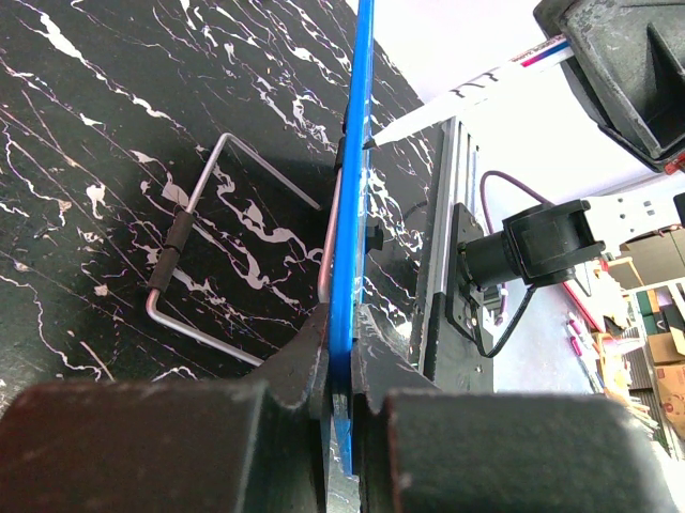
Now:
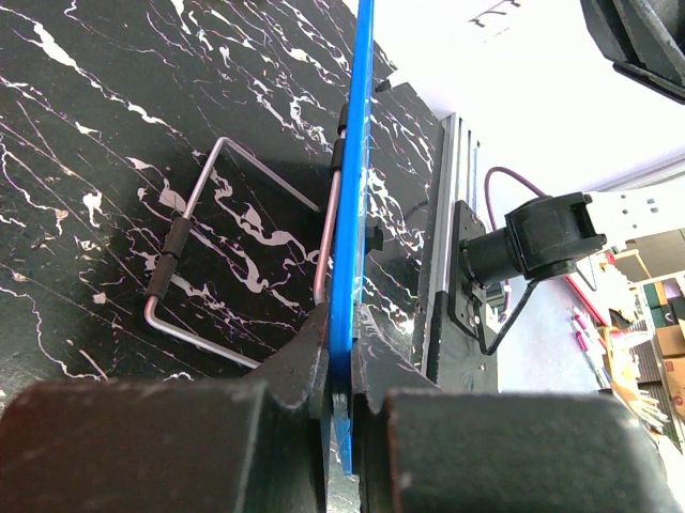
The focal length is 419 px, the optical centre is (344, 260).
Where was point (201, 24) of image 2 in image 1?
[206, 20]
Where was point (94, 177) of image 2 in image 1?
[98, 169]
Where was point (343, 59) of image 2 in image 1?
[345, 59]
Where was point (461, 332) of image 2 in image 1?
[459, 334]
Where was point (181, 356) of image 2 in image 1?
[182, 350]
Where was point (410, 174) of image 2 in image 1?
[410, 176]
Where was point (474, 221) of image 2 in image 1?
[472, 224]
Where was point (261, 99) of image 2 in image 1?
[265, 97]
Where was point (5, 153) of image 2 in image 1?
[10, 142]
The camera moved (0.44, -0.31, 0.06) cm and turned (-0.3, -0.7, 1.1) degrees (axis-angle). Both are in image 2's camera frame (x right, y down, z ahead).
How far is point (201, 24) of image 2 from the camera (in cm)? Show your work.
In image 1: (206, 20)
Lens distortion: small
Corrected for the turn = (206, 20) rotated by (0.3, 0.7, -1.1) degrees = (207, 21)
Shift in x = 207 - 201 = 6 px, too small to triangulate
Depth: about 34.2 cm
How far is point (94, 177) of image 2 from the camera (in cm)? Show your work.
In image 1: (98, 169)
Lens distortion: small
Corrected for the turn = (98, 169) rotated by (0.3, 0.7, -1.1) degrees = (103, 172)
Shift in x = 103 - 94 = 9 px, too small to triangulate
Depth: about 23.8 cm
